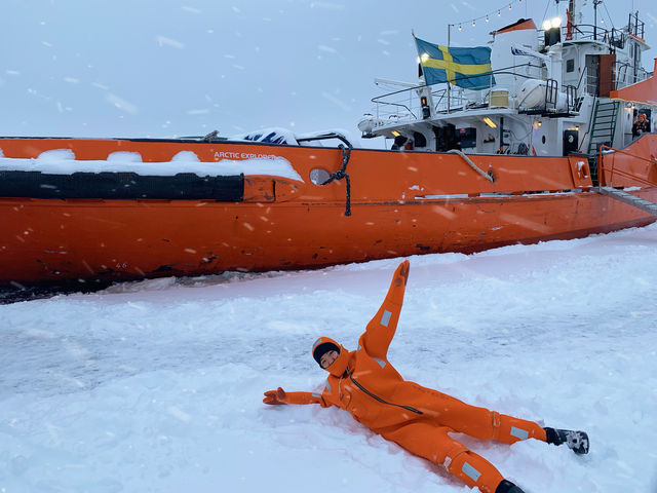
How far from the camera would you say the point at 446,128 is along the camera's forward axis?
949 cm

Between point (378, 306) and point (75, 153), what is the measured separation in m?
3.22

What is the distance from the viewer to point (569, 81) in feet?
34.5

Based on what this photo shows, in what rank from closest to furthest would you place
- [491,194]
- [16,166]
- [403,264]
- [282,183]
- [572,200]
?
[403,264]
[16,166]
[282,183]
[491,194]
[572,200]

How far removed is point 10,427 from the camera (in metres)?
2.23

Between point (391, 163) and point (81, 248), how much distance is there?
3598 millimetres

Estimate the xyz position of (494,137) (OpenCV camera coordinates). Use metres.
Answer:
(3.08, -2.03, 8.96)

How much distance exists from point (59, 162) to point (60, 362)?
2.11 meters

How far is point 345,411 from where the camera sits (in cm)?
243

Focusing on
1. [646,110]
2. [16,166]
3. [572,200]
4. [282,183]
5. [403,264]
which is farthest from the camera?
[646,110]

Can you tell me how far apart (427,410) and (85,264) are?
4.01m

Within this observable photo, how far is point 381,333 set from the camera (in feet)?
7.44

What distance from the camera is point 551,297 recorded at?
14.5ft

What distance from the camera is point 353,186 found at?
5.70 meters

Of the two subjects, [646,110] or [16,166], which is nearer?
[16,166]

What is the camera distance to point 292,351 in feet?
10.8

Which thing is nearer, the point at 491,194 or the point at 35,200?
the point at 35,200

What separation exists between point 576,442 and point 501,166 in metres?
5.56

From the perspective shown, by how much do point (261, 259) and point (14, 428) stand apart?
3405mm

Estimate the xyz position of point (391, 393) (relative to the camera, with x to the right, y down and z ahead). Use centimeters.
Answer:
(29, 67, 219)

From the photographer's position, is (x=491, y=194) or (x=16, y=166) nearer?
(x=16, y=166)

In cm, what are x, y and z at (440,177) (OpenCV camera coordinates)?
(149, -92, 639)

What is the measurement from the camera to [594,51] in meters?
10.3
